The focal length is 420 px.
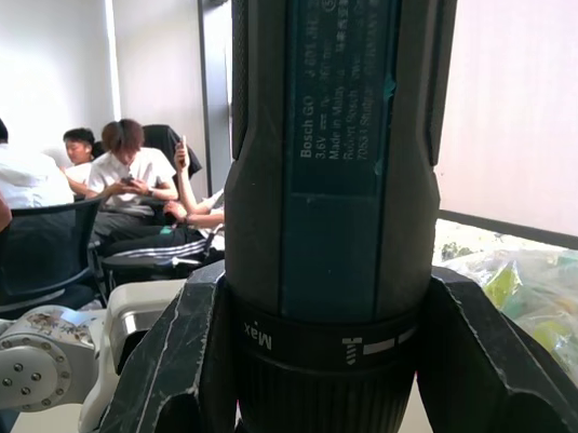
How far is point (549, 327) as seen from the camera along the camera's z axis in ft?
1.606

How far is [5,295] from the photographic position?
4.204 feet

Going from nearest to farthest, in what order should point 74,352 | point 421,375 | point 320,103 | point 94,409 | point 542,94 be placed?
point 320,103
point 421,375
point 94,409
point 74,352
point 542,94

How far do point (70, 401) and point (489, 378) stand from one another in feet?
1.033

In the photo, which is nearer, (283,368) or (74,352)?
(283,368)

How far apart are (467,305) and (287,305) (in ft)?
0.099

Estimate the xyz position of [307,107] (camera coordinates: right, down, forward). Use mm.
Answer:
(3, -16, 62)

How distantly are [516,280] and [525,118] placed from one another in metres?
0.565

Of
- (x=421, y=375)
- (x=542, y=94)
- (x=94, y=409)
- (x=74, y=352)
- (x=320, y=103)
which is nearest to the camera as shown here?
(x=320, y=103)

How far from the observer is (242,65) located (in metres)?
0.068

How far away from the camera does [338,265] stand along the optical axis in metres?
0.068

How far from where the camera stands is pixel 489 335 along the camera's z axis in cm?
6.4

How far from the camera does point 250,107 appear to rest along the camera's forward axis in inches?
2.64

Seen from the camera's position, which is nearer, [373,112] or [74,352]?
[373,112]

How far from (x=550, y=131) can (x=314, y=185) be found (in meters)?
1.054

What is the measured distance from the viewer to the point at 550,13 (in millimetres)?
905

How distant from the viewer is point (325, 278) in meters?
0.068

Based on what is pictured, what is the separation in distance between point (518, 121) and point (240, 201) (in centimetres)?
109.5

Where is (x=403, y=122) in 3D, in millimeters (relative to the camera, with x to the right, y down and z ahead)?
(17, -14, 63)

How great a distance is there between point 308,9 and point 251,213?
0.032 m

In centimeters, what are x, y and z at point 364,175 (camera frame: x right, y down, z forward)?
(1.2, -0.6, 6.4)

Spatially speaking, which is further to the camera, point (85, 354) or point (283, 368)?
point (85, 354)

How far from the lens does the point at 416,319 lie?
7.7cm
